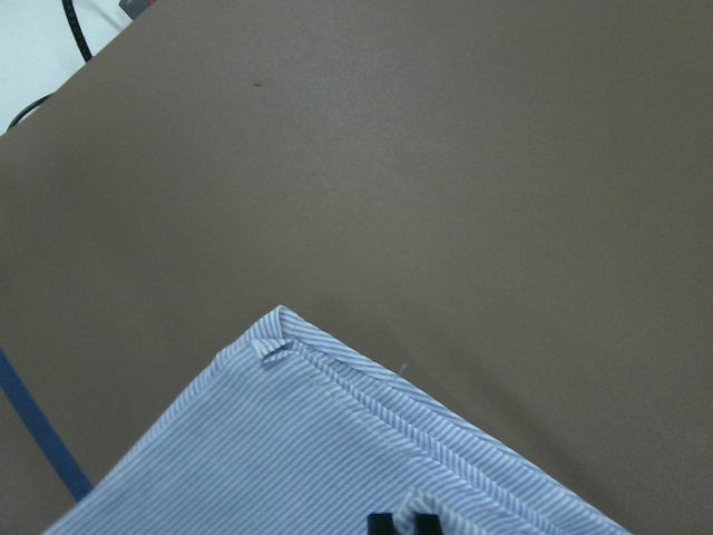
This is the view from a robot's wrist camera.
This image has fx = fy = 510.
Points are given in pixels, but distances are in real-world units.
Input: Straight-line distance, pixel x=298, y=255 to pixel x=67, y=488? Round it. Reply in plain English.
Output: They're about 15 cm apart.
Input: i need the depth for pixel x=648, y=281
Round it. Reply in plain English.
Output: Estimated at 22 cm.
Input: Find the distance between pixel x=648, y=281 and pixel x=246, y=213. Round it. Reply in plain English.
Output: They're about 18 cm apart.
Input: Are the camera and pixel x=653, y=433 separated by more than 8.3 cm? Reply YES or NO.
Output: YES
